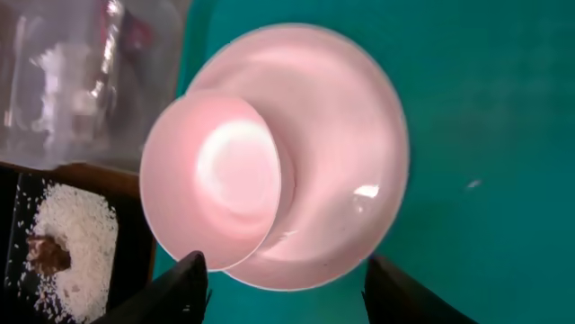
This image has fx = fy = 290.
the depth at the large plate at column 337, row 135?
Looks like 19.8cm.
the depth at the spot at column 402, row 97?
Looks like 19.2cm.
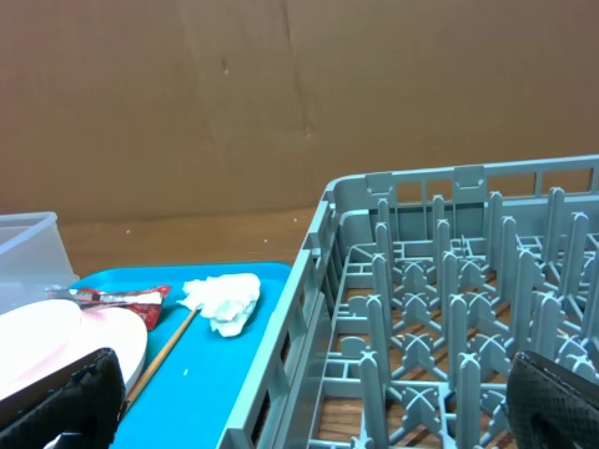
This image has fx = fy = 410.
the depth at the spot at column 487, row 298?
Looks like 36.5cm.
the depth at the spot at column 184, row 160?
Looks like 65.9cm.
